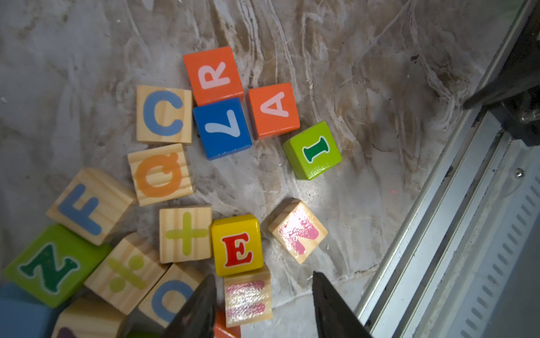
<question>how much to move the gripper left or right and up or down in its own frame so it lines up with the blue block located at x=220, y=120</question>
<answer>2.9 centimeters left and 6.3 centimeters up</answer>
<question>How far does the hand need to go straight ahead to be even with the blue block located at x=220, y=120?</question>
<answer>5.6 centimeters</answer>
